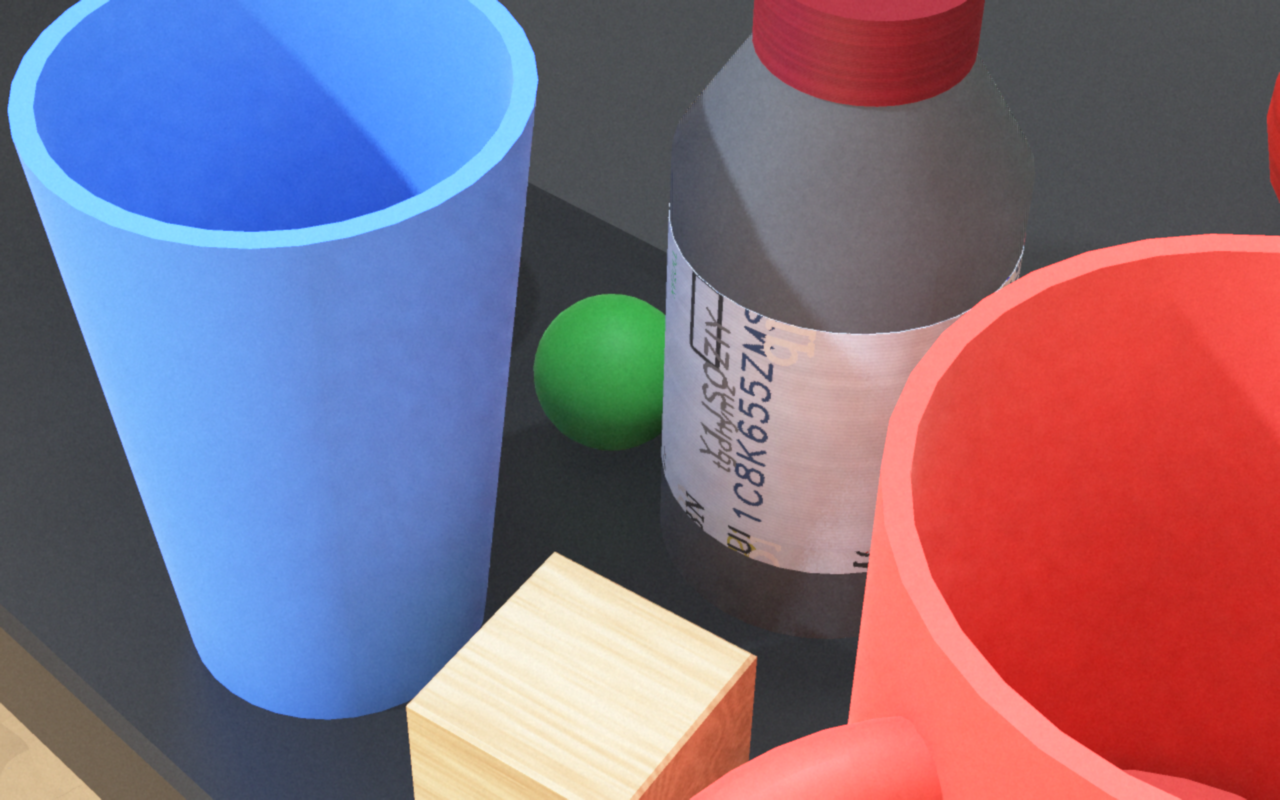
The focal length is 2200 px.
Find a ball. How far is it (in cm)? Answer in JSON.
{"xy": [604, 372], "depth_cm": 34.9}
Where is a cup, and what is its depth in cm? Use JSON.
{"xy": [304, 345], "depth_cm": 26.4}
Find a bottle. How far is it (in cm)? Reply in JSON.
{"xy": [821, 286], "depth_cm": 29.0}
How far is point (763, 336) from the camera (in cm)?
29.9
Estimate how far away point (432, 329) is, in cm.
27.2
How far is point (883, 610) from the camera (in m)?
0.221
